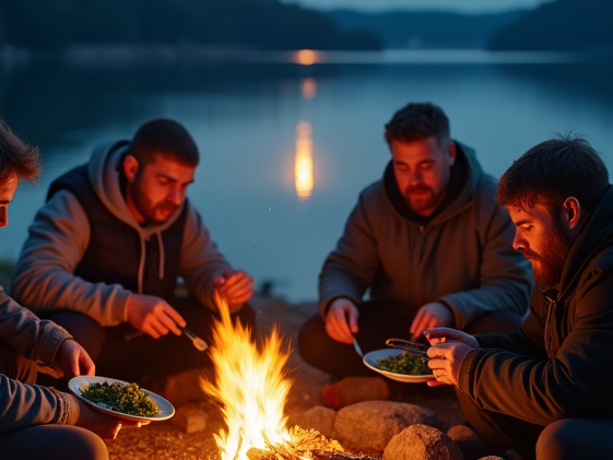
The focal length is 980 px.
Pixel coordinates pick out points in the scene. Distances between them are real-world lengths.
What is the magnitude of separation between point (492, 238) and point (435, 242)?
37 centimetres

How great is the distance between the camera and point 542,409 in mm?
4106

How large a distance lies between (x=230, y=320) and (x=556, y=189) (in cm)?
281

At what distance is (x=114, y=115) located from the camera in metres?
34.1

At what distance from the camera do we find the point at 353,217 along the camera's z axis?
658 cm

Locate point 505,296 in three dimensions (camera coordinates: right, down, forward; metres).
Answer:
(1.23, 0.41, 6.09)

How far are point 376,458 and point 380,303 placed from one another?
6.20ft

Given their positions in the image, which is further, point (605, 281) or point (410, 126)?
point (410, 126)

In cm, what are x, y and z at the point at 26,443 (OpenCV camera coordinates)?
(-114, 87, 395)

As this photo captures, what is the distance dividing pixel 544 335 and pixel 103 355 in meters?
2.72

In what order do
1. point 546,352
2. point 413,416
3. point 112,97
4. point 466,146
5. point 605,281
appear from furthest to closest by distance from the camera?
point 112,97, point 466,146, point 413,416, point 546,352, point 605,281

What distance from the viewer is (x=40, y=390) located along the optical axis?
161 inches

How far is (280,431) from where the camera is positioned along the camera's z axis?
5.12 meters

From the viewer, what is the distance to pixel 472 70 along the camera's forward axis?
3146 inches

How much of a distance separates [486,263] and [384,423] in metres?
1.43

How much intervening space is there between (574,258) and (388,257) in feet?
8.26

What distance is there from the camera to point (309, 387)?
6874mm

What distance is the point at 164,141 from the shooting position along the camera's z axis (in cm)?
580

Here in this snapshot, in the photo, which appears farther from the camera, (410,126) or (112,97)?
(112,97)

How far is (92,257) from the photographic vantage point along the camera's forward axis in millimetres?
6131

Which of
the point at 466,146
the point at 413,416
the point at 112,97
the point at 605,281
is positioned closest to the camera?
the point at 605,281

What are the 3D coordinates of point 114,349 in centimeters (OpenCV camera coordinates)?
(-118, 73, 596)
